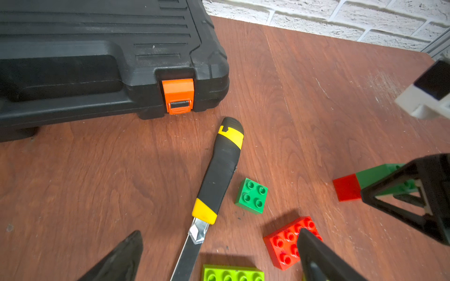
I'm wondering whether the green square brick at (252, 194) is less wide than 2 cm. no
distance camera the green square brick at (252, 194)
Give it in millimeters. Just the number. 197
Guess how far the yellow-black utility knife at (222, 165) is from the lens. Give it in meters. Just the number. 0.207
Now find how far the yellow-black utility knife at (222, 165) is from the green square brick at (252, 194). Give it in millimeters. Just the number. 50
